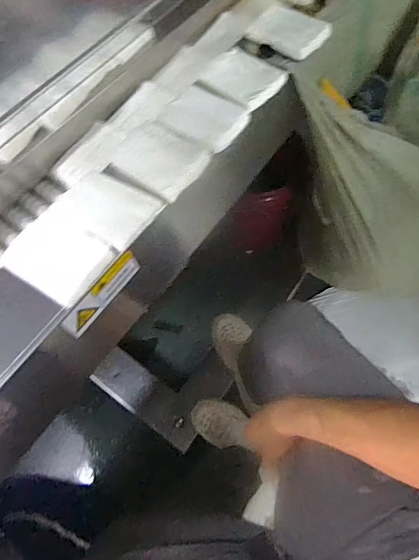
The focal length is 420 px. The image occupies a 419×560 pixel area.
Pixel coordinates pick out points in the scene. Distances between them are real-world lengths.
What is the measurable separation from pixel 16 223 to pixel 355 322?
104.1 cm

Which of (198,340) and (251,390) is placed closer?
(251,390)

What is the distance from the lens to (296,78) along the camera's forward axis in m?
0.579

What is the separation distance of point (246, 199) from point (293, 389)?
0.741 m

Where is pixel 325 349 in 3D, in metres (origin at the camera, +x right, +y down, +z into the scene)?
(0.181, 0.107, 0.654)

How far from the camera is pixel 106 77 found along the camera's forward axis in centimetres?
58.6

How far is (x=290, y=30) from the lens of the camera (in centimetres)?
54.7

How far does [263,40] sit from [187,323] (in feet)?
3.082

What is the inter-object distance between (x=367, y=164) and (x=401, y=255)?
333 millimetres

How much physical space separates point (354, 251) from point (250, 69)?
54.4 centimetres

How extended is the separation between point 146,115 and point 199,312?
84.8 centimetres

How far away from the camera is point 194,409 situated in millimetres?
1081

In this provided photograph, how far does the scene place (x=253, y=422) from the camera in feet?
2.300

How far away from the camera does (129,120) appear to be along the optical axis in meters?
0.594

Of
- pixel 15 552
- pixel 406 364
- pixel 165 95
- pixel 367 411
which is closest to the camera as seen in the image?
pixel 367 411

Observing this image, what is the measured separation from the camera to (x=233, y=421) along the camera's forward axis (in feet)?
3.479

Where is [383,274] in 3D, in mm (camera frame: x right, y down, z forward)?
(426, -14, 1003)

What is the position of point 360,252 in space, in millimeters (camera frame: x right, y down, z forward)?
(348, -63, 945)

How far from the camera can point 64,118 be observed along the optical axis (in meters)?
0.556

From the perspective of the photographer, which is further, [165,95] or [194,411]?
[194,411]

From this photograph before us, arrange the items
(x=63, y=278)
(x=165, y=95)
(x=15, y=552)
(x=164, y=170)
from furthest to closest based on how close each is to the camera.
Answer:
(x=15, y=552)
(x=165, y=95)
(x=164, y=170)
(x=63, y=278)

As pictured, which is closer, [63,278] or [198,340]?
[63,278]

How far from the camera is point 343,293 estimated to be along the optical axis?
1311 mm
